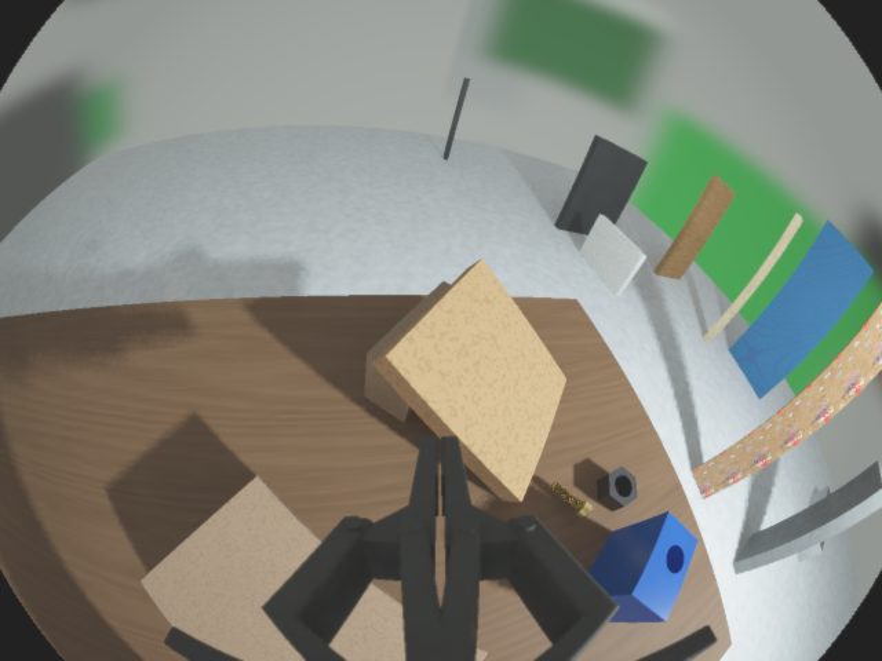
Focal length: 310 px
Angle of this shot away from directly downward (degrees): 45
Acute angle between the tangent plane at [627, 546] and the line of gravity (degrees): 0
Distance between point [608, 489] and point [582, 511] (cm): 3.7
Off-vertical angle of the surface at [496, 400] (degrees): 60
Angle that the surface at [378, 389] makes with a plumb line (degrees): 0
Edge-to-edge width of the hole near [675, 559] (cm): 2.5
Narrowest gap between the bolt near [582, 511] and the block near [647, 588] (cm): 4.1
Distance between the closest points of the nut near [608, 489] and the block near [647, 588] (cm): 2.1
